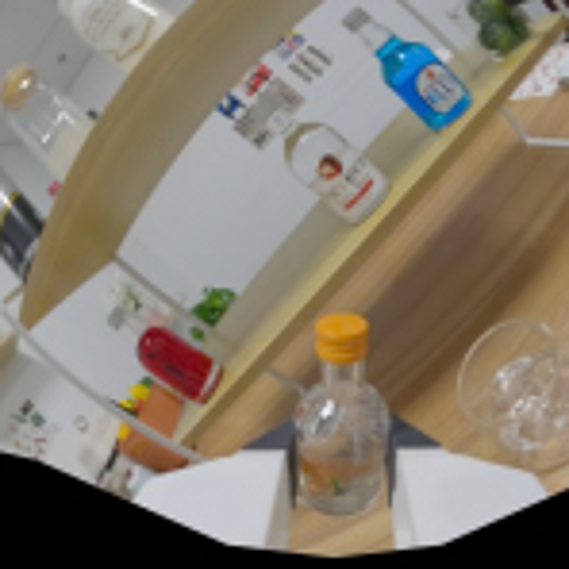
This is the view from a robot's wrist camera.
sensor-to-blue bottle @ (420,82) distance (mm) = 164
the red label @ (340,174)-the red bottle @ (178,363) closer to camera = red label
depth at point (524,1) (mm) = 112
point (501,94) depth (from camera) (mm) = 149
Euclidean the red bottle @ (178,363)–point (528,132) (mm) = 515
